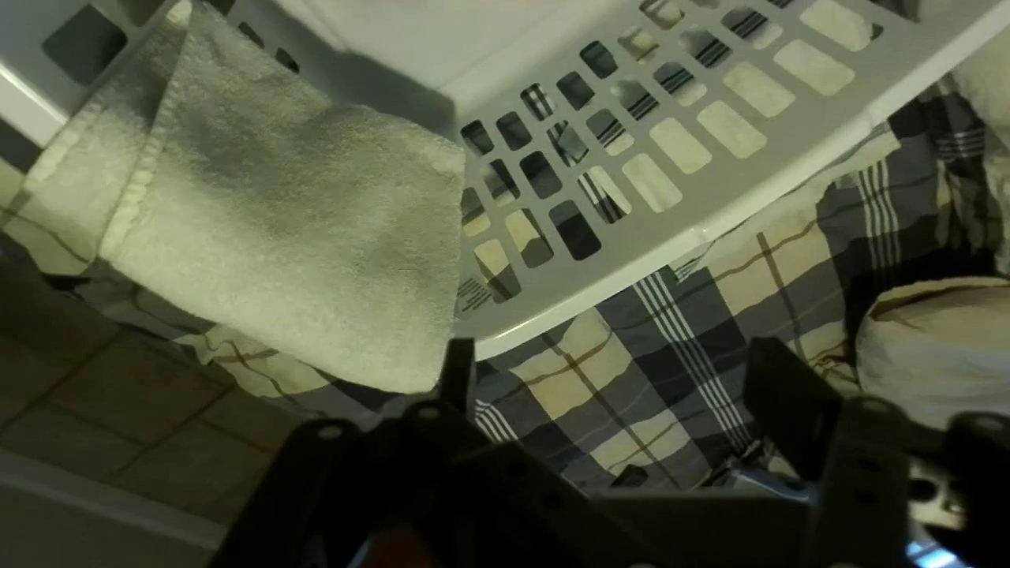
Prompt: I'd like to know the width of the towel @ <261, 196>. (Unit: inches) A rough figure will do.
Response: 9 inches.

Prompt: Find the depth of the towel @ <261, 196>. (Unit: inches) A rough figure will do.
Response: 12 inches.

